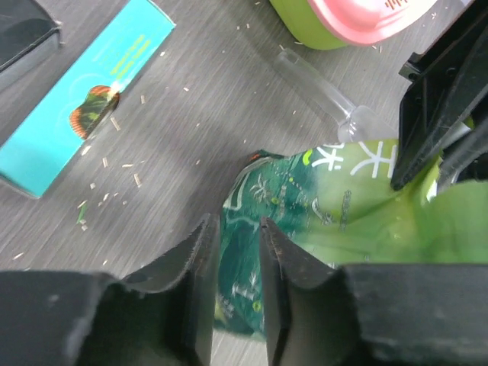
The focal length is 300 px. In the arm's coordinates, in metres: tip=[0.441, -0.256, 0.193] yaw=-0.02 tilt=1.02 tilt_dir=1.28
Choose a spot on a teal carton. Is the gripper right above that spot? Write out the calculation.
Teal carton: at (75, 91)
Going straight down, the gripper lands at: (171, 215)
Gap right in the picture: about -0.087 m
Gap up in the picture: about 0.098 m
Picture right, in the arm's axes = (cos(yaw), sin(yaw)) = (cos(-0.02), sin(-0.02)) = (1.000, -0.020)
Picture up, in the arm's axes = (-sin(yaw), cos(yaw)) = (0.020, 1.000)
Move = gap right * picture right + gap up * picture up = -0.087 * (1.000, -0.020) + 0.098 * (0.020, 1.000) = (-0.085, 0.100) m
New position = tip + move = (0.441, -0.256) + (-0.085, 0.100) = (0.356, -0.156) m
Length of the move = sqrt((-0.085)^2 + 0.100^2) = 0.131 m
Lined up (within 0.02 m)? 0.131 >= 0.02, so no
